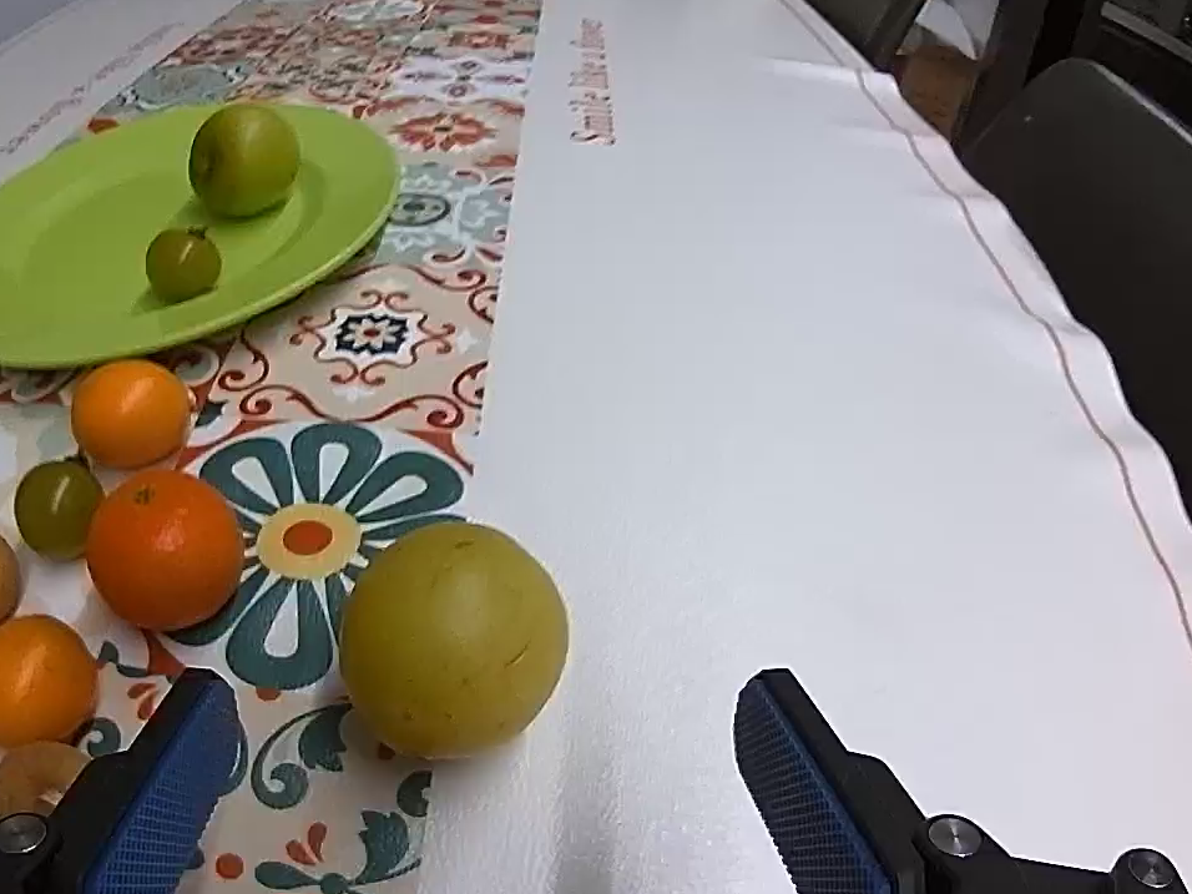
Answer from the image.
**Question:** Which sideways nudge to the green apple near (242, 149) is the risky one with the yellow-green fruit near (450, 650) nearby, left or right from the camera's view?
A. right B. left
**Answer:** A

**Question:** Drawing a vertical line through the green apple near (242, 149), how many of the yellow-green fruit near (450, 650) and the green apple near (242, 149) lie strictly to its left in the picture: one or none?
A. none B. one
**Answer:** A

